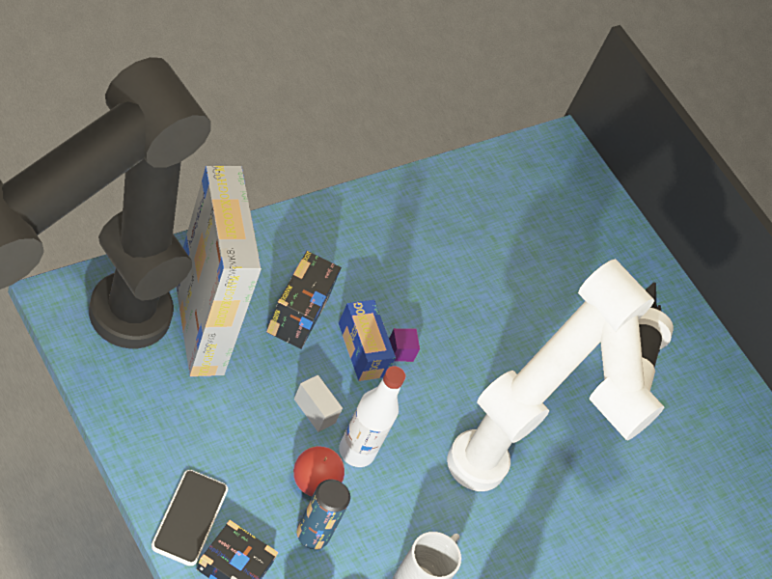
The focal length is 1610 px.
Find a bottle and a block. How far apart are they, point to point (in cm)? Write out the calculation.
Bottle: at (372, 420), depth ≈ 242.6 cm
Block: at (404, 344), depth ≈ 264.7 cm
Difference across the image ≈ 11.9 cm
Depth difference = 264.7 - 242.6 = 22.1 cm
Straight-line distance = √(difference across the image² + depth difference²) = √(11.9² + 22.1²) = 25.1 cm
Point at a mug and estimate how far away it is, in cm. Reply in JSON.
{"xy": [431, 558], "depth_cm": 243.3}
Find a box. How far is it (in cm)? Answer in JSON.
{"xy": [217, 270], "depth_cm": 235.1}
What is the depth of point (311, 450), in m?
2.459
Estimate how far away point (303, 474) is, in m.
2.440
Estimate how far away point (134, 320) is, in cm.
253.2
